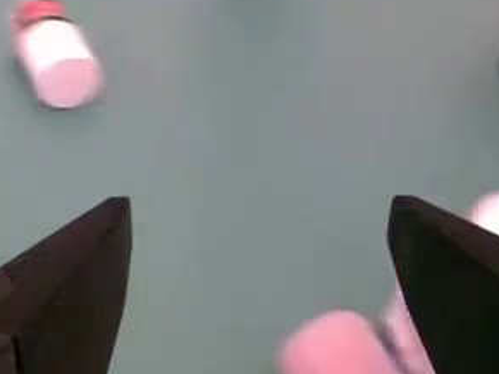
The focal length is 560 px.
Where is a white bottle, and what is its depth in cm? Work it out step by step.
Position in the image: (55, 57)
Opposite edges: (23, 65), (83, 35)
Apparent size = √((83 - 23)² + (65 - 35)²) = 67 px
Real size ≈ 3.4 cm
Distance from the camera = focal length · real size / apparent size = 560 · 3.4 / 67 = 28.4 cm
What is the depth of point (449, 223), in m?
0.09
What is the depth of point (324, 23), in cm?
40.7
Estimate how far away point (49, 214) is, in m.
0.24
